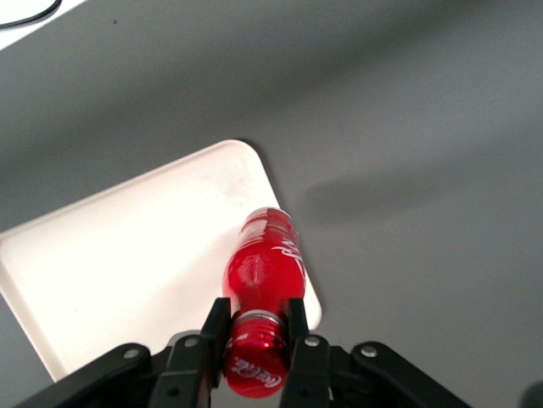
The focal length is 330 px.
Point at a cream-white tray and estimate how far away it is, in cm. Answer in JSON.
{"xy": [121, 267], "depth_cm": 41.1}
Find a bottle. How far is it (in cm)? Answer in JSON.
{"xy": [265, 274], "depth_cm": 17.0}
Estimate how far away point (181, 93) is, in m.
0.373
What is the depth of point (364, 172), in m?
0.388
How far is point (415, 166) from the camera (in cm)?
38.7
